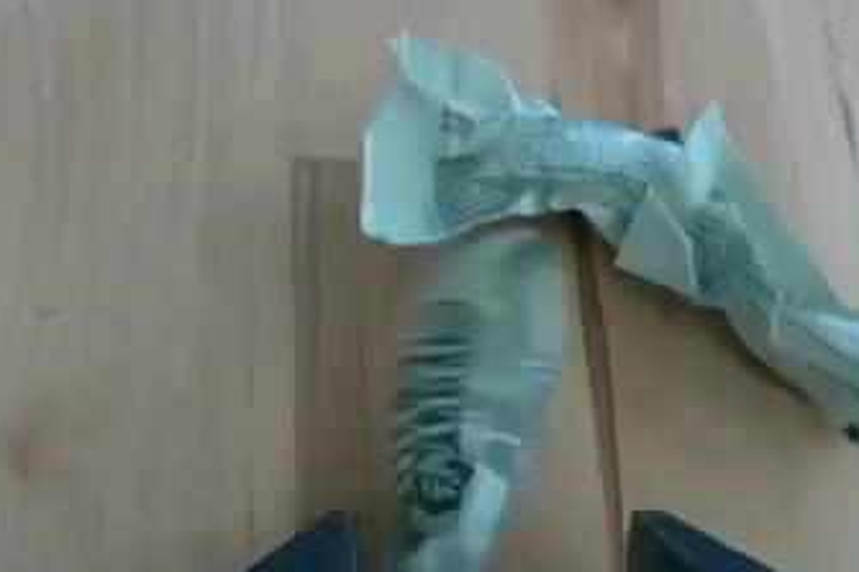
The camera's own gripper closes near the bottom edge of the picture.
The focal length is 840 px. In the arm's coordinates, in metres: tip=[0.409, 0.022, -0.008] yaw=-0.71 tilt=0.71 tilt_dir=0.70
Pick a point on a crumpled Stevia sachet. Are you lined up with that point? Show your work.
Crumpled Stevia sachet: pixel (452, 445)
Where the gripper would land if lowered vertically: (509, 557)
Offset right in the picture ≈ -0.009 m
Offset up in the picture ≈ 0.012 m
Picture right, in the arm's axes = (cos(yaw), sin(yaw)) = (cos(-0.71), sin(-0.71)) = (0.758, -0.652)
Picture up, in the arm's axes = (-sin(yaw), cos(yaw)) = (0.652, 0.758)
Move = offset right × picture right + offset up × picture up = -0.009 × (0.758, -0.652) + 0.012 × (0.652, 0.758) = (0.001, 0.015) m
Goal = tip + move = (0.409, 0.022) + (0.001, 0.015) = (0.410, 0.037) m
Length of the move = √(0.001² + 0.015²) = 0.015 m
Lined up (within 0.02 m)? 0.015 < 0.02, so yes
